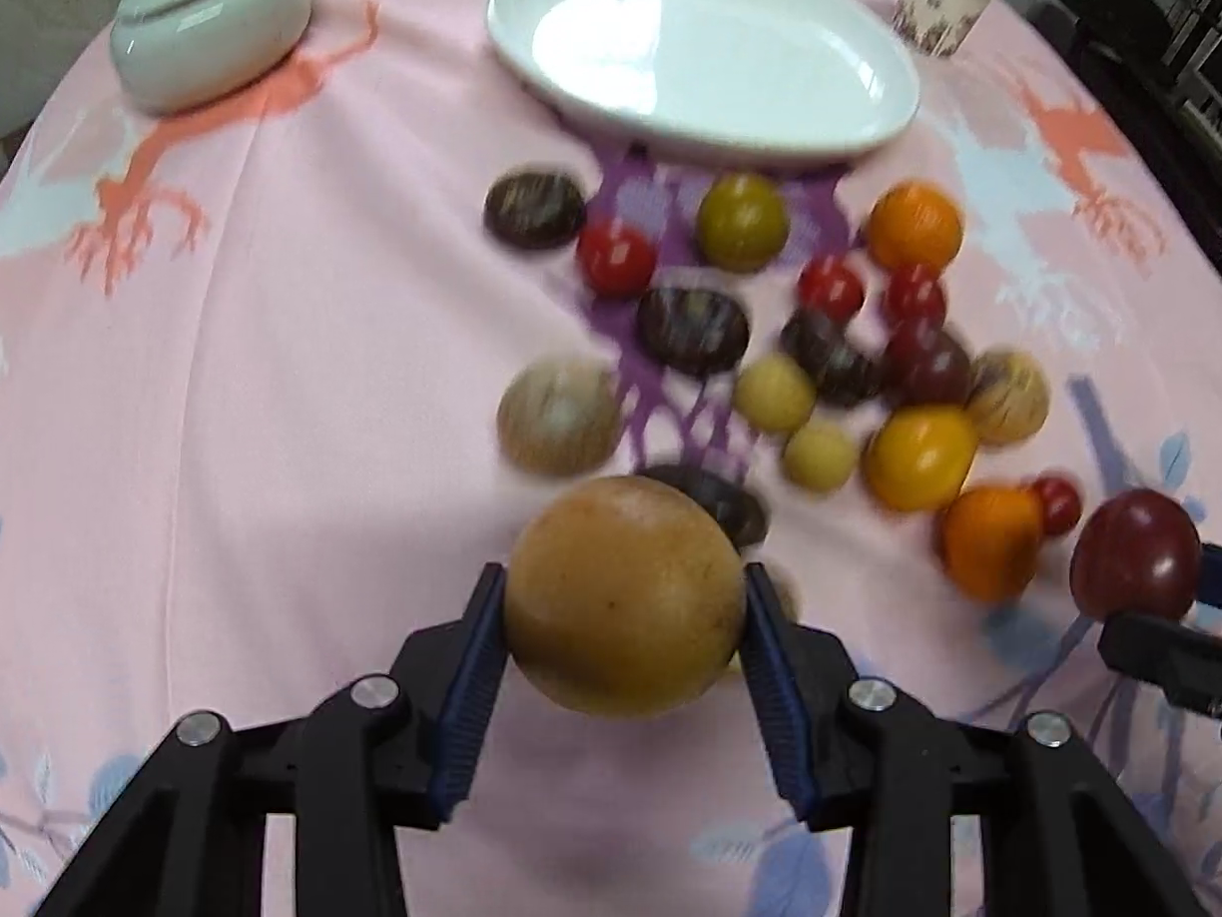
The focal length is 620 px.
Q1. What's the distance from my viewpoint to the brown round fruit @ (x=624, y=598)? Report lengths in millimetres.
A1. 100 millimetres or so.

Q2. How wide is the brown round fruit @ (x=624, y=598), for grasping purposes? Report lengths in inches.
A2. Just about 1.7 inches.

